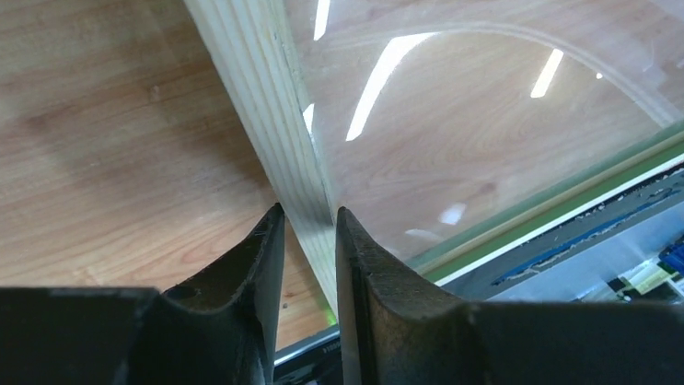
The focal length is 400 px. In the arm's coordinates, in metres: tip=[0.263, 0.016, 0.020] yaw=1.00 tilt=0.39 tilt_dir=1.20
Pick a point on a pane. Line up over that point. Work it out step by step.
Pane: pixel (497, 57)
Spot straight below the gripper: (307, 209)
Error right in the image ≈ 0.080 m
Error up in the image ≈ 0.043 m
Image right, in the arm's axes = (cos(yaw), sin(yaw)) = (cos(1.00), sin(1.00)) = (0.540, 0.841)
Image up, in the arm's axes = (-sin(yaw), cos(yaw)) = (-0.841, 0.540)
Move = error right × image right + error up × image up = 0.080 × (0.540, 0.841) + 0.043 × (-0.841, 0.540) = (0.007, 0.090) m
Target = tip + move = (0.263, 0.016) + (0.007, 0.090) = (0.270, 0.106) m
Length of the move = √(0.007² + 0.090²) = 0.090 m
Already lined up (within 0.02 m)? 0.090 ≥ 0.02, so no
